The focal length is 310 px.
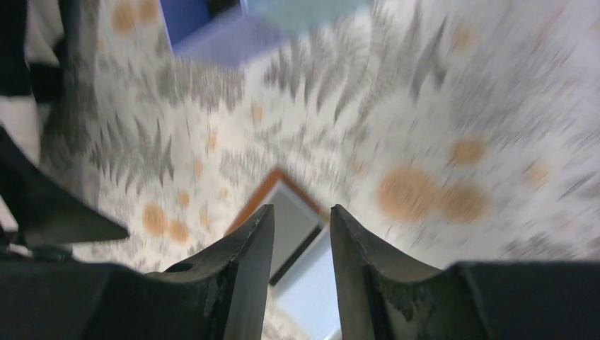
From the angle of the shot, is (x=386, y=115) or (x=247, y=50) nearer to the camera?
(x=386, y=115)

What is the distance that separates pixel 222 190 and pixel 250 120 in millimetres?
80

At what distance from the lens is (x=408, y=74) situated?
233 millimetres

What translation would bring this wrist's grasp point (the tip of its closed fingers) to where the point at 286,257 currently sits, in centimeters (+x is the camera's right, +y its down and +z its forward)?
(-1.5, 5.9, 13.3)

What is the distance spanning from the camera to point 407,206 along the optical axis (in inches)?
9.62

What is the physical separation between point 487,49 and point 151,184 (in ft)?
1.17

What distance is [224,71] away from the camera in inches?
11.89

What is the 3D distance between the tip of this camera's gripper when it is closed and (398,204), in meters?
0.12

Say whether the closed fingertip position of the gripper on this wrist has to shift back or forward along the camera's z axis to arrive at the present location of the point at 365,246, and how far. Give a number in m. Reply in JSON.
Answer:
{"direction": "back", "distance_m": 0.059}

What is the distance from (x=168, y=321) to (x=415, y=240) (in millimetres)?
232

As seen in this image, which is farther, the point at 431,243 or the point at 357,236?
the point at 431,243

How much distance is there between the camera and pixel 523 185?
0.21m

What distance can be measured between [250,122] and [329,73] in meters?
0.09

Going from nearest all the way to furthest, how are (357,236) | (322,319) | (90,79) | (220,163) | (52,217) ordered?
(357,236) → (52,217) → (322,319) → (220,163) → (90,79)

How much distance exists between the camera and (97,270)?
3.3cm

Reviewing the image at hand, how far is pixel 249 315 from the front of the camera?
0.08 meters

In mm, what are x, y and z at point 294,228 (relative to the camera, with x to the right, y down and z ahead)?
(-7, 49, 275)

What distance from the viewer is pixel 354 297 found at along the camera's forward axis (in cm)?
7.3

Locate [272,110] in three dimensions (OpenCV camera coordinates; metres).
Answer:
(-0.028, -0.059, 0.285)

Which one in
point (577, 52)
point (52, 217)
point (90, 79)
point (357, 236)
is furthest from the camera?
point (90, 79)

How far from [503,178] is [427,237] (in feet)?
0.23

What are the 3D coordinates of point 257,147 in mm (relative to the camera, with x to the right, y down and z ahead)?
(-43, -25, 296)

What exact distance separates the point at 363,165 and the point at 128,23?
1.038 feet

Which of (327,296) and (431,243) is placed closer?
(431,243)

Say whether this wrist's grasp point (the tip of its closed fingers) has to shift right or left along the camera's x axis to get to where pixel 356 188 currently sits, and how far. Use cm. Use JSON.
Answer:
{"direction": "right", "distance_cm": 4.6}

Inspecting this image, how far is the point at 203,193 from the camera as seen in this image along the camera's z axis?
1.083 feet

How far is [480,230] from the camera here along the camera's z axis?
22.4 cm
